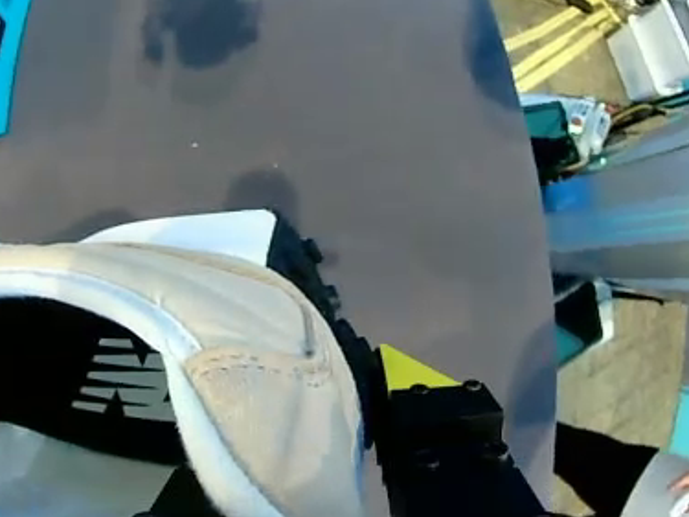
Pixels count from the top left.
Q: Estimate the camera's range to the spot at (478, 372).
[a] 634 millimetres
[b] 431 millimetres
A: b
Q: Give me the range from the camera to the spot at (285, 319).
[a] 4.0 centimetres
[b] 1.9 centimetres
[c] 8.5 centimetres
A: c
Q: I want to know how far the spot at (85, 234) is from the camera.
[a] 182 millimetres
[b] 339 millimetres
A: b
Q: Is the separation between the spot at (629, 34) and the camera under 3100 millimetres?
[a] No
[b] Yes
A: b
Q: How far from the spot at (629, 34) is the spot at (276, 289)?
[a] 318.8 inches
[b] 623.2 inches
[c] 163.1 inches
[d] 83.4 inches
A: d
